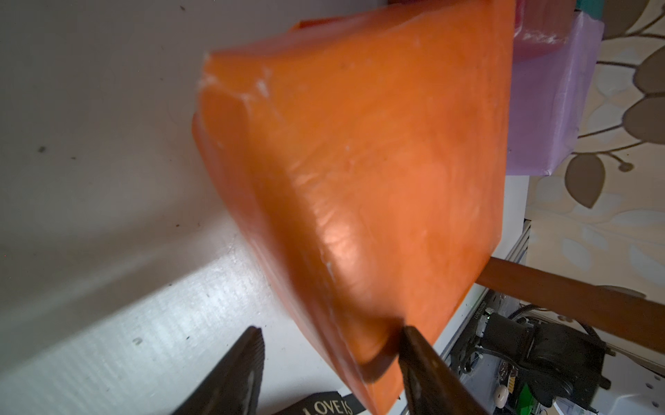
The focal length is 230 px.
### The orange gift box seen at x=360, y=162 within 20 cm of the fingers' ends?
Yes

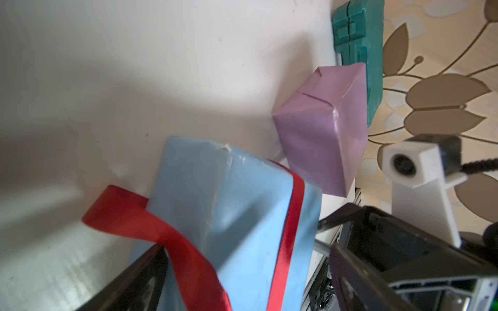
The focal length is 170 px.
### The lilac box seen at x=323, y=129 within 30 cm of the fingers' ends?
Yes

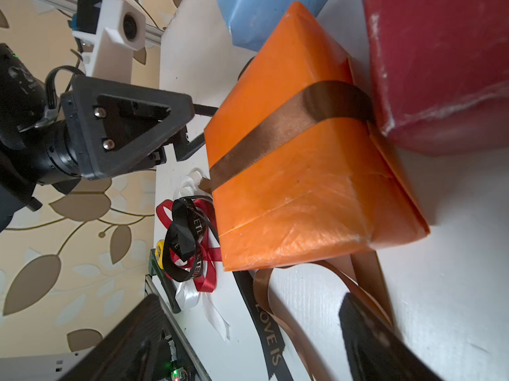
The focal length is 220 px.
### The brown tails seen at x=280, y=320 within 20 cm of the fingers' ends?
Yes

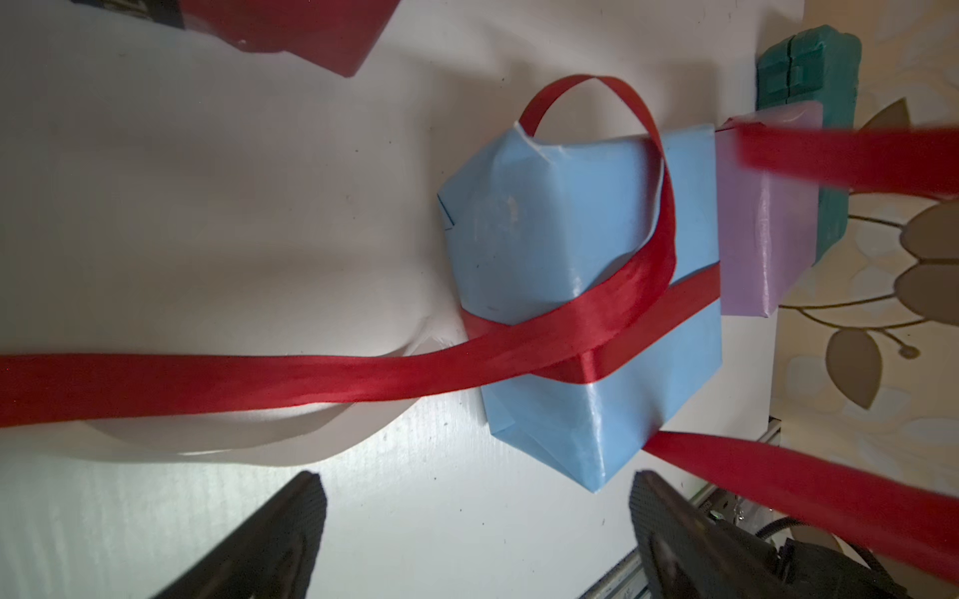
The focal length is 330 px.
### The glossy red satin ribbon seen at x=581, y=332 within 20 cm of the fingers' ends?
Yes

